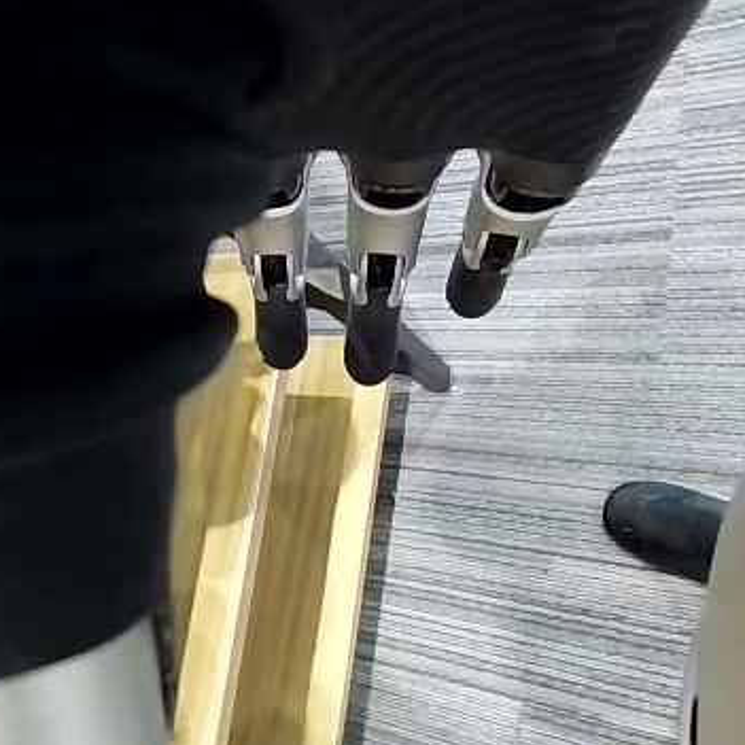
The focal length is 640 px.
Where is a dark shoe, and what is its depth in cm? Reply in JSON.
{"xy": [667, 525], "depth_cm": 48.5}
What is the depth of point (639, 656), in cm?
49.1
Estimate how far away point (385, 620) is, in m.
0.583
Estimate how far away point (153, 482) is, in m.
0.058
